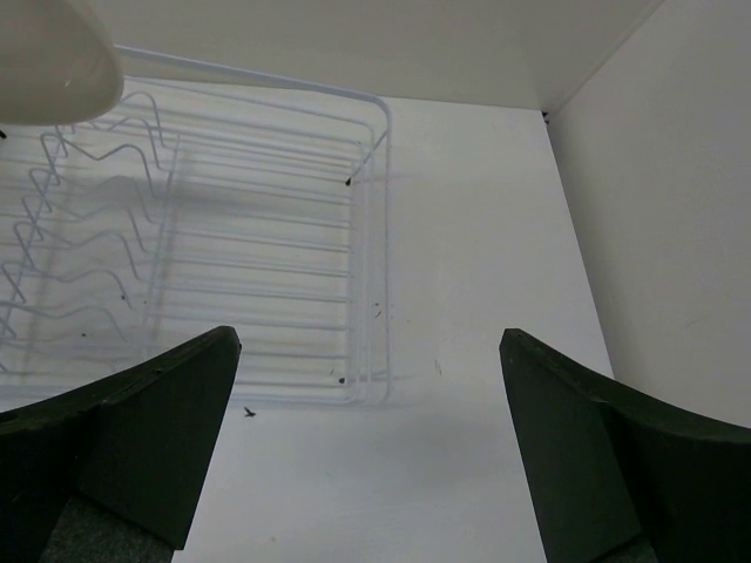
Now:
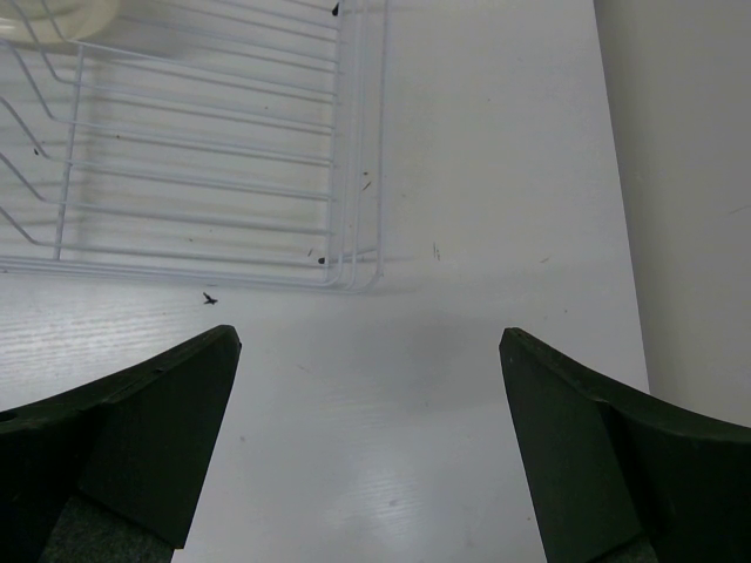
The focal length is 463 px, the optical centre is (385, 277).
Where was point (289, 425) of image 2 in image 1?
[316, 529]
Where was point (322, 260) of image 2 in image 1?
[342, 380]
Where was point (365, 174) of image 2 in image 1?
[376, 305]
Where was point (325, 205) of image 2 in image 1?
[344, 334]
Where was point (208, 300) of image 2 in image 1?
[248, 414]
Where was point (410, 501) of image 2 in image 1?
out of view
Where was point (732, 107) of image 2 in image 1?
[669, 238]
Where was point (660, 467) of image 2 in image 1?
on the gripper
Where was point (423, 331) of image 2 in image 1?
[430, 439]
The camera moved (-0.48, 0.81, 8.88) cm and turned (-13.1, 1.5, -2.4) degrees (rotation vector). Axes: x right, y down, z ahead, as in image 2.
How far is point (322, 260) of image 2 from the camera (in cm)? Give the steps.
In image 1: (342, 380)
Lens distortion: small
With the camera's turn undone = (342, 380) rotated by (13.1, -1.5, 2.4) degrees = (329, 271)
Disparity in y = 271 - 260 = 11 px
Pixels from centre = 271 - 277 = -6 px
Depth = (focal length * move down - pixels from centre * move ahead) / disparity = (463 * 0.81 - (-6) * 8.88) / 11 = (375.03 - (-53.28)) / 11 = 428.31 / 11 = 38.9 cm
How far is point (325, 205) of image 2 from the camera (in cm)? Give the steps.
In image 1: (344, 334)
Lens distortion: small
With the camera's turn undone = (344, 334) rotated by (13.1, -1.5, 2.4) degrees = (332, 226)
Disparity in y = 226 - 205 = 21 px
Pixels from centre = 226 - 277 = -51 px
Depth = (focal length * move down - pixels from centre * move ahead) / disparity = (463 * 0.81 - (-51) * 8.88) / 21 = (375.03 - (-452.88)) / 21 = 827.91 / 21 = 39.4 cm
